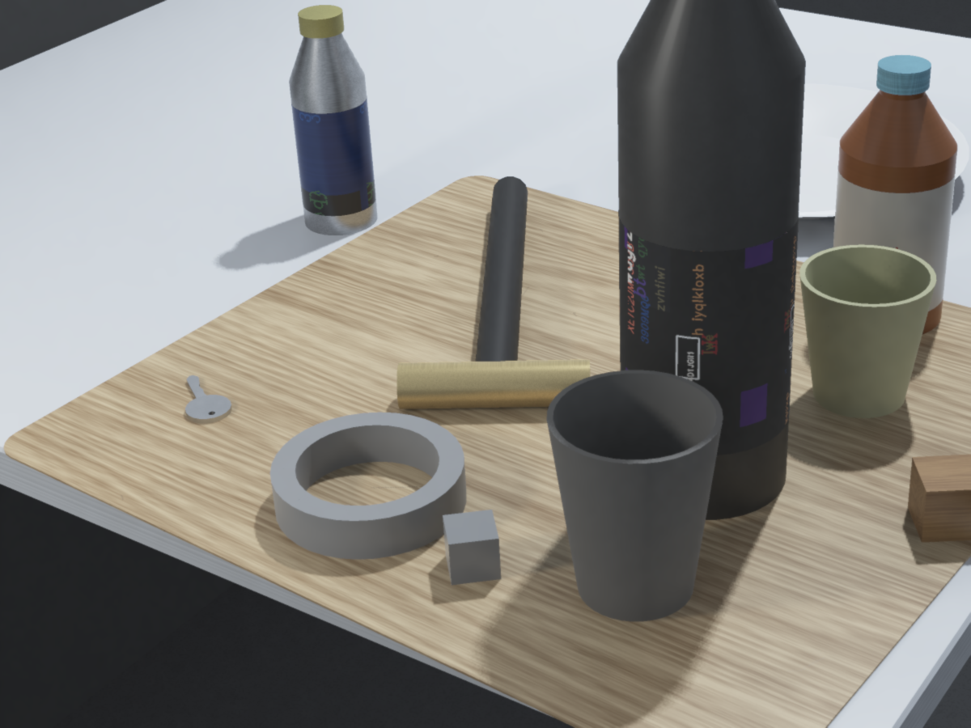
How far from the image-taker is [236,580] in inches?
35.52

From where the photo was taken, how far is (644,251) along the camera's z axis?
823mm

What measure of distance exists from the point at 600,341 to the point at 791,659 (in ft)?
1.015

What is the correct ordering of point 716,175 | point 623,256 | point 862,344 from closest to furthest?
1. point 716,175
2. point 623,256
3. point 862,344

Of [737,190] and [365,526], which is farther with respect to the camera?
[365,526]

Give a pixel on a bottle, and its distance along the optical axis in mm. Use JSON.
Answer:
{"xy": [332, 127], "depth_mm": 1157}

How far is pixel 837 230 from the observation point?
1.029 metres

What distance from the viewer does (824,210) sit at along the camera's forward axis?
1.185 metres

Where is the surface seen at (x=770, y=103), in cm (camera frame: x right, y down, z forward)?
(12.9, -11.8, 77.5)

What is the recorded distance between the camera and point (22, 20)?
152.7cm

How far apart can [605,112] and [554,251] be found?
25.0 centimetres

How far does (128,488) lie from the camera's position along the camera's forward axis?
936 millimetres

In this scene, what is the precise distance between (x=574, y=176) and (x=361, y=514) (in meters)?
0.473

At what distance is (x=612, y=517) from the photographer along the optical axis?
0.778 meters

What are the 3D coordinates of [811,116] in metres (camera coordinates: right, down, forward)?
(0.250, -0.189, 1.313)

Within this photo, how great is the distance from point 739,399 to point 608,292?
26.7 centimetres

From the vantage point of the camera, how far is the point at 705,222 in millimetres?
798

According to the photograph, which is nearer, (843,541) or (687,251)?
(687,251)
